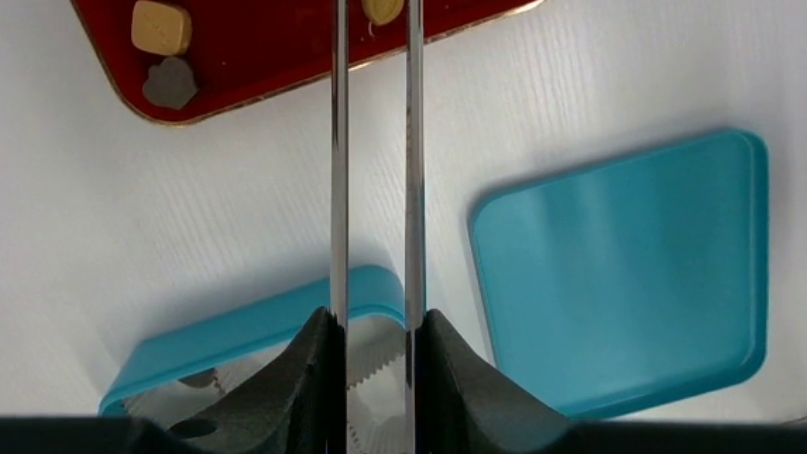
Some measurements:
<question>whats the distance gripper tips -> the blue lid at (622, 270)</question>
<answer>~26.1 cm.</answer>
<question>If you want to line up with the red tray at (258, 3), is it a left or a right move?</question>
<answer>Left.</answer>
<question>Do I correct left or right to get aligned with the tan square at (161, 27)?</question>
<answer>Left.</answer>
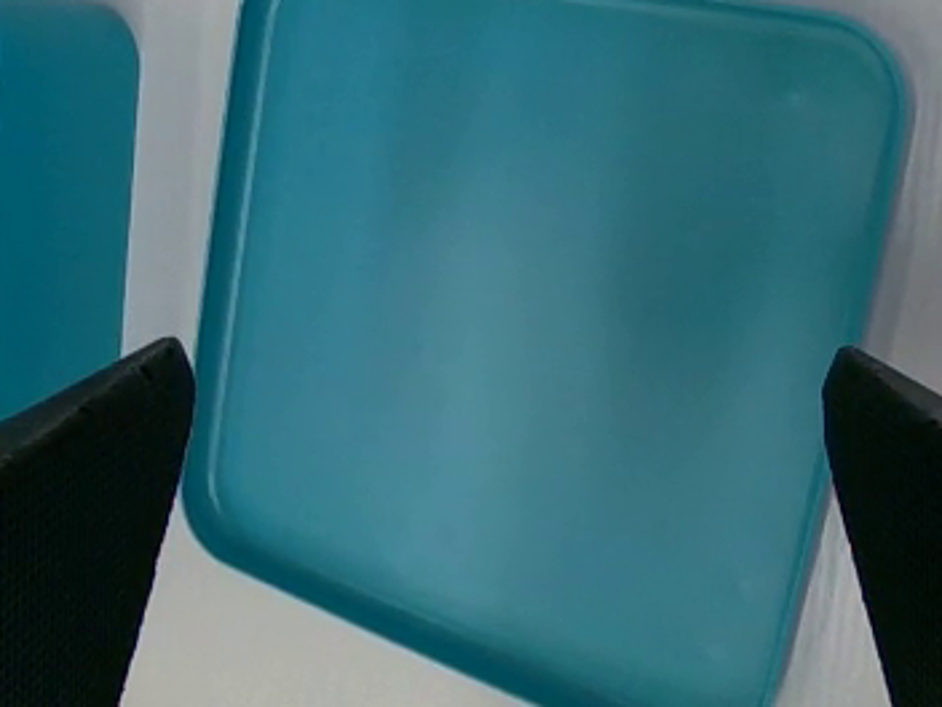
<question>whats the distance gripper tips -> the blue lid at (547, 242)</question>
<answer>~12.7 cm.</answer>
